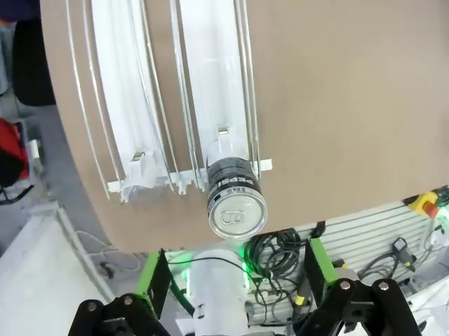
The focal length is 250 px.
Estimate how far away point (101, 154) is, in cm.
33.8
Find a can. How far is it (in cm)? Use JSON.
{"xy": [236, 201], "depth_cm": 22.4}
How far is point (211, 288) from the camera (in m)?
0.533
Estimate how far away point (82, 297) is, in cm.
143.0
